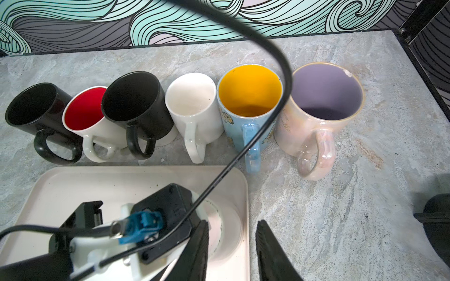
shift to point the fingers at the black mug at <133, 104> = left 16.9 cm; up 1.1 cm
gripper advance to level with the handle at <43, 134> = 16.2 cm
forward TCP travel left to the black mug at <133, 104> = 21.5 cm
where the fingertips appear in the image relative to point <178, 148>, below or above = below
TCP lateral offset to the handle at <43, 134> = left 28.8 cm
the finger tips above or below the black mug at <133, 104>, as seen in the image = below
